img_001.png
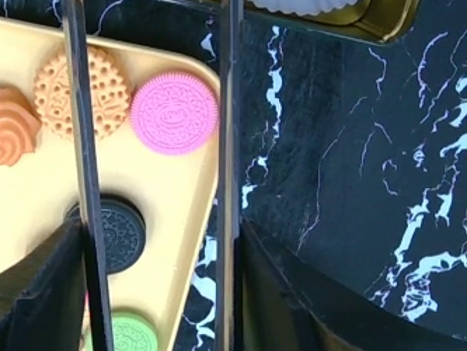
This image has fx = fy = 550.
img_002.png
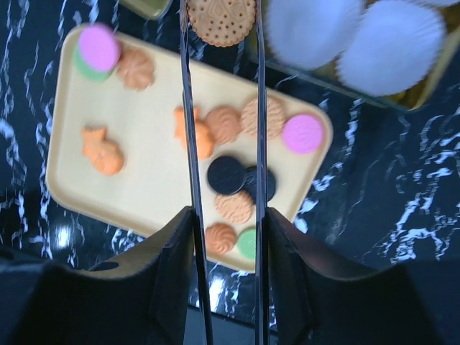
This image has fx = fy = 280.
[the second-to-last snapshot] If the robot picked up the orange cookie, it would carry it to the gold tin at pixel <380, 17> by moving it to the right in the frame.
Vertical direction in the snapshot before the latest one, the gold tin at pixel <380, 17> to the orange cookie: down.
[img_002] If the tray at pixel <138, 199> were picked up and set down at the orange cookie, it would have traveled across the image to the right.
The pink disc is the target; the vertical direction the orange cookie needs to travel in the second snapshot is up.
